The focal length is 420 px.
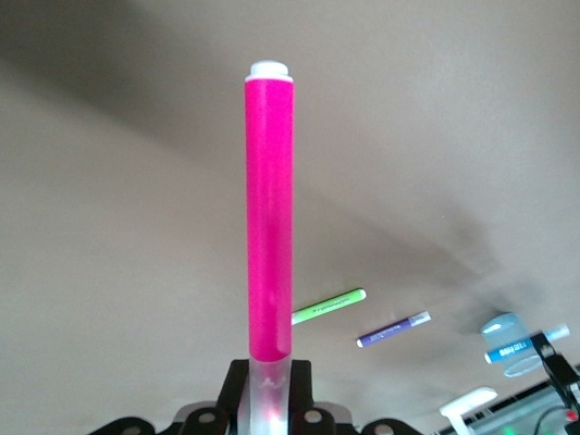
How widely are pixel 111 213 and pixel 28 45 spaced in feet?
0.510

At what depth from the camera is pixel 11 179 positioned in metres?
0.329

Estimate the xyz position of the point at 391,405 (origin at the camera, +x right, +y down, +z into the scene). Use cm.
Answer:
(27.1, 50.1, 110.8)

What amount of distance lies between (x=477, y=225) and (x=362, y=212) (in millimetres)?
193

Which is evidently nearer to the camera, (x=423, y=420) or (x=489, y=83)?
(x=489, y=83)

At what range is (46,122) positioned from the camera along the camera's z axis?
0.996 ft

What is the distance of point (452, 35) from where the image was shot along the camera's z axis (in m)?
0.339

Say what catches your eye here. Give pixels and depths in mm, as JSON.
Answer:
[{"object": "marker", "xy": [269, 231], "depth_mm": 124}]

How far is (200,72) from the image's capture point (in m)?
0.307

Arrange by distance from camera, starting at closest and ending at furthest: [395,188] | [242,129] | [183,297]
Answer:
1. [242,129]
2. [395,188]
3. [183,297]

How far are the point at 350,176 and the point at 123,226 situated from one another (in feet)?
0.738

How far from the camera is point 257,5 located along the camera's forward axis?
284 millimetres

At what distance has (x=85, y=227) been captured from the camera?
384 millimetres

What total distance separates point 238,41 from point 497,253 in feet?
1.719

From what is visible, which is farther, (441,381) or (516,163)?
(441,381)

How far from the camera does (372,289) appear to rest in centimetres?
61.1

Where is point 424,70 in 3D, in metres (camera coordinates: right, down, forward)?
(0.114, -0.125, 0.356)

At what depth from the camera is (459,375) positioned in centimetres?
108.4
